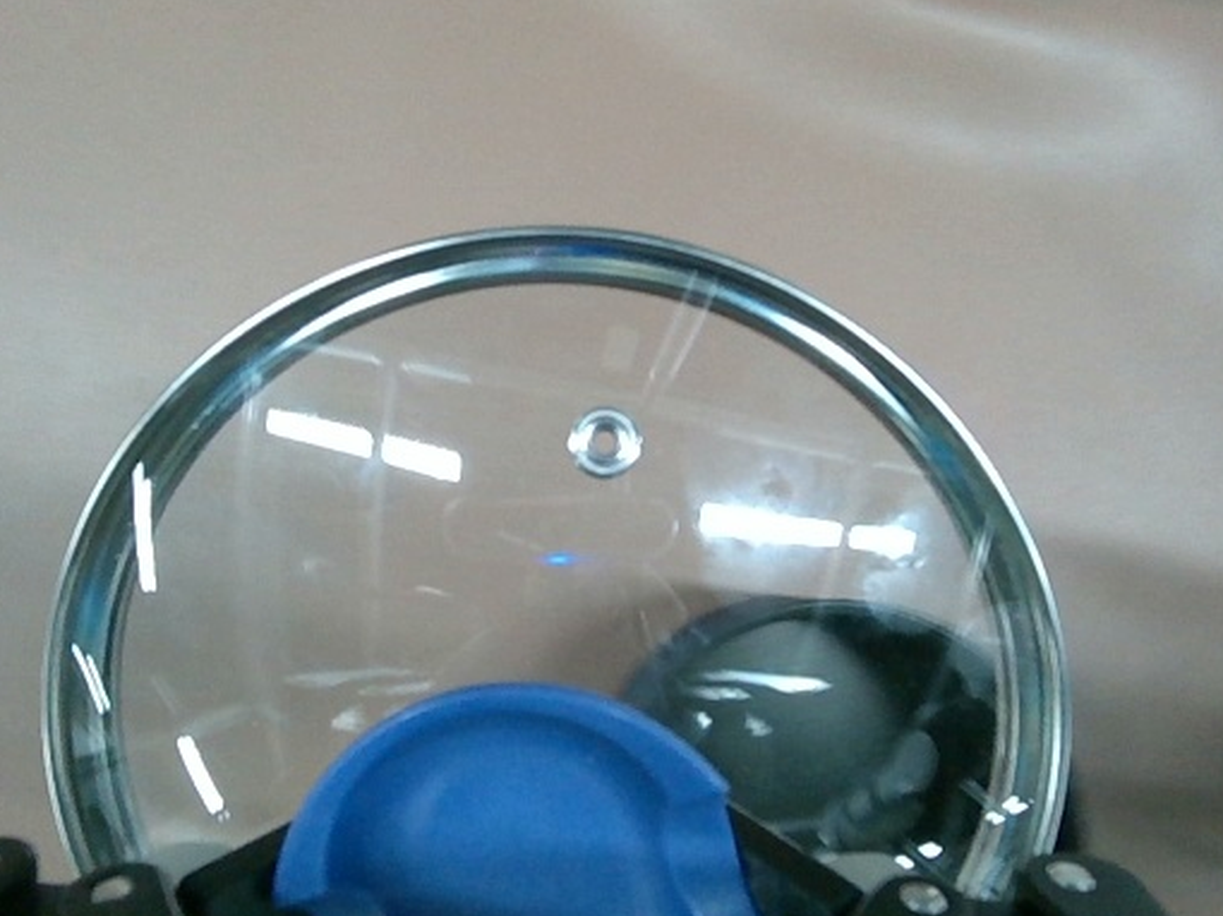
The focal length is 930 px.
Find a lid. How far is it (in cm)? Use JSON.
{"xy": [600, 461], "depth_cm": 34.2}
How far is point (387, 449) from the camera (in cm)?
30.3
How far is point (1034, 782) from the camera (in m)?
0.162
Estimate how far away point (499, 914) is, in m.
0.106
